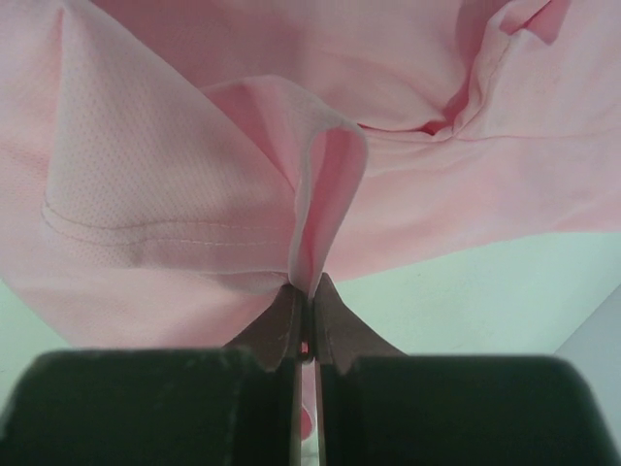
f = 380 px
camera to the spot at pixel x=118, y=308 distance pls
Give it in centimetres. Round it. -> Estimated at 17 centimetres.
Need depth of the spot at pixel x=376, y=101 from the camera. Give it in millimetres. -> It's roughly 170 millimetres from the lens.
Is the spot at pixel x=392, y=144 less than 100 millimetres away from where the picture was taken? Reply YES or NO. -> NO
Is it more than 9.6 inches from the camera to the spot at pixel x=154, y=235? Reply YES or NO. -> NO
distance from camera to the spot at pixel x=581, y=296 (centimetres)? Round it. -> I'd say 47 centimetres.
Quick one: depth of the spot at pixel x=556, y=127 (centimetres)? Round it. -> Approximately 23 centimetres.
